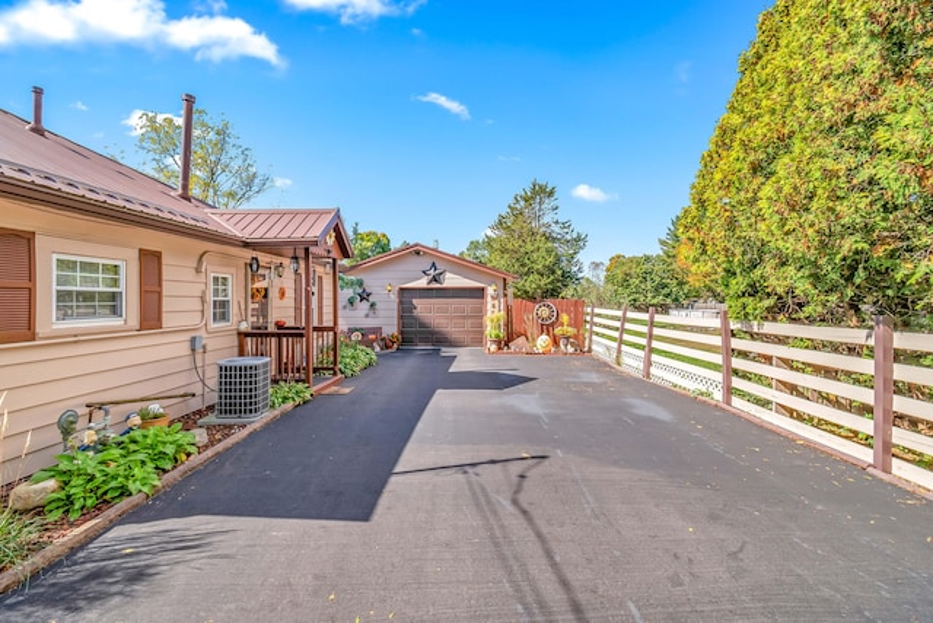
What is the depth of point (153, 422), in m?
4.770
